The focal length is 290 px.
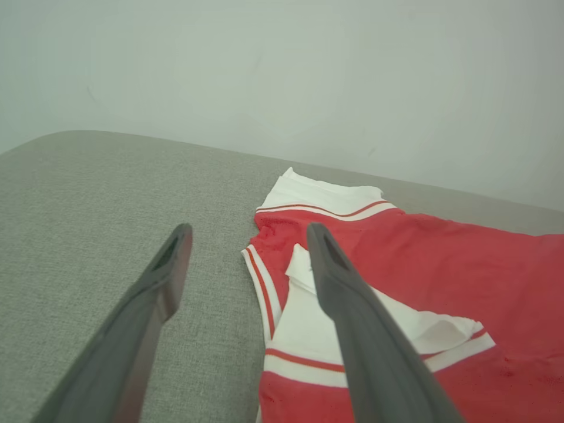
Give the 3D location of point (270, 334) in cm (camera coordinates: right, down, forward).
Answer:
(-0.8, 8.3, 18.9)

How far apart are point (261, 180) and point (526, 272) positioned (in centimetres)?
30.7

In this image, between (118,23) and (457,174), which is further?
(457,174)

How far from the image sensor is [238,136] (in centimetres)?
60.2

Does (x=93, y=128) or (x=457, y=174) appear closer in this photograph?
(x=93, y=128)

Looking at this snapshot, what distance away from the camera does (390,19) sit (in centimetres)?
52.5

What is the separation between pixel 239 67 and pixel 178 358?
52.0 cm

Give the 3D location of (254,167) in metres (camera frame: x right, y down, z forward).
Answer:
(-0.040, -0.063, 0.409)

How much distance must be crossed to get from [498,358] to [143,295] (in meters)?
0.253

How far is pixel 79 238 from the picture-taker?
223 mm

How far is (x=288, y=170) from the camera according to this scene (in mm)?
394

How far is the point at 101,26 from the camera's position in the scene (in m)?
0.480

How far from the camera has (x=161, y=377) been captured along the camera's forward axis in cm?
15.8

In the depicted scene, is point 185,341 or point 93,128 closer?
point 185,341

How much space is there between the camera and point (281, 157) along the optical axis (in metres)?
0.631

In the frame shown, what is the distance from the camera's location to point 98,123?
55.8 centimetres

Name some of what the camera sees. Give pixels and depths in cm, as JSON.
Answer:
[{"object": "garment", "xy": [457, 275], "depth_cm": 28.8}]

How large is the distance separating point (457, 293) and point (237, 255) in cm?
20.0
